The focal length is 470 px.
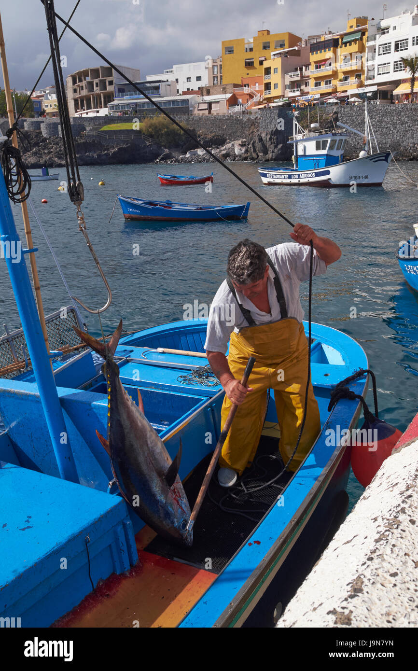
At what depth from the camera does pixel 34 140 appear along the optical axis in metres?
73.0

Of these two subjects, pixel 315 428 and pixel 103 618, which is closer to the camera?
pixel 103 618

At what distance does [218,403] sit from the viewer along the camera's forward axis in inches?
174

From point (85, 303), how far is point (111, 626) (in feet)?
40.4

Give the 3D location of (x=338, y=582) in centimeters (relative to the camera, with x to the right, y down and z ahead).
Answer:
(43, 83, 158)

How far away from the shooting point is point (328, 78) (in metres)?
70.1

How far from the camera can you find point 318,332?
6.37 metres

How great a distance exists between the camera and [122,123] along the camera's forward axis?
247ft

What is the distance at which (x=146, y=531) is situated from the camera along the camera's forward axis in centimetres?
361

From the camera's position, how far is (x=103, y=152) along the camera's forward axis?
6925 cm

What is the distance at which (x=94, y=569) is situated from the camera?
2.91m

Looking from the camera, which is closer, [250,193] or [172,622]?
[172,622]

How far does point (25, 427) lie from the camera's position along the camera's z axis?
4270 mm

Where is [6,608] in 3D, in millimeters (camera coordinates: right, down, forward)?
(-981, 1326, 2307)

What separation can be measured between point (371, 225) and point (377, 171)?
13.7 m

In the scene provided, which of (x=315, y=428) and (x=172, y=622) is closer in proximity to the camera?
(x=172, y=622)

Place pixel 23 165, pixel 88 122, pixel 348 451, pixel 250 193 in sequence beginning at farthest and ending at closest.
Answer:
1. pixel 88 122
2. pixel 250 193
3. pixel 348 451
4. pixel 23 165

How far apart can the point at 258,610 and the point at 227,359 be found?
6.65ft

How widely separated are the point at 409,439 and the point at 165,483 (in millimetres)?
1560

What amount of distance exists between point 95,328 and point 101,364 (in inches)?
254

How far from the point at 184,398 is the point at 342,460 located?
5.30ft

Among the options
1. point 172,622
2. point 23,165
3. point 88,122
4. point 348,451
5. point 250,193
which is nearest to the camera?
point 172,622

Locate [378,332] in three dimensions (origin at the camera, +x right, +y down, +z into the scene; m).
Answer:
(3.76, -0.07, 10.54)
